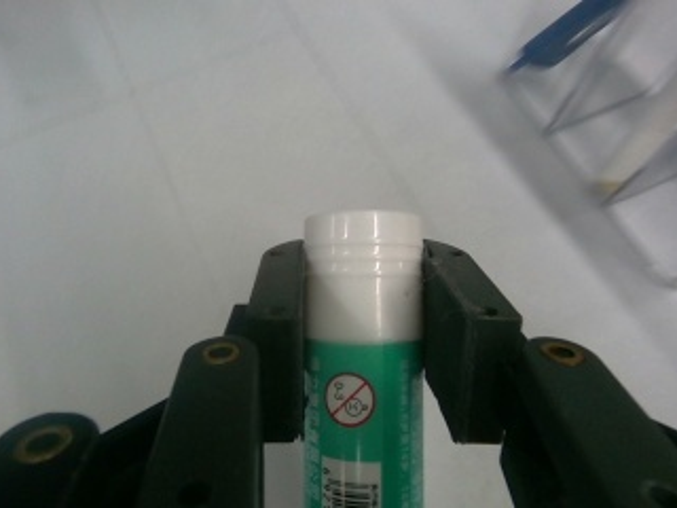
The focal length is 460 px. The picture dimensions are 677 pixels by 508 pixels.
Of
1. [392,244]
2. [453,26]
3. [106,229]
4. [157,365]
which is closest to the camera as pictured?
[392,244]

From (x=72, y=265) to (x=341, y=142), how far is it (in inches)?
5.11

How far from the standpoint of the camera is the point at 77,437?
56 mm

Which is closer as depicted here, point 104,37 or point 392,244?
point 392,244

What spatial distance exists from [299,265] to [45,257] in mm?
156

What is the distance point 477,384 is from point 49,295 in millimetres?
182

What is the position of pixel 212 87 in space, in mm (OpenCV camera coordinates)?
(-63, -84, 228)

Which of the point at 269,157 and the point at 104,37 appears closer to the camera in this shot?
the point at 269,157

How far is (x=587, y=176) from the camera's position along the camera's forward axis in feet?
0.67

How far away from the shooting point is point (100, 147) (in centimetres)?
21.5

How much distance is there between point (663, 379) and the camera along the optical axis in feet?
0.56

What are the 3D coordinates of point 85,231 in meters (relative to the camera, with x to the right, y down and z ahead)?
(-0.111, -0.010, 0.197)

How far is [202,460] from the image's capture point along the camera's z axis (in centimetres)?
4.8

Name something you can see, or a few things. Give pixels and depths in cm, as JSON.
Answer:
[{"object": "green glue stick", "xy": [362, 358], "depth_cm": 8.2}, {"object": "blue pen", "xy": [572, 30], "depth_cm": 19.1}]

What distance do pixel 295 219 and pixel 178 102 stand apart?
3.51 inches

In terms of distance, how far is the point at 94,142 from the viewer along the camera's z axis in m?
0.21

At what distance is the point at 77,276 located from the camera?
0.19 m

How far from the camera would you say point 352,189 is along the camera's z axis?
204 millimetres
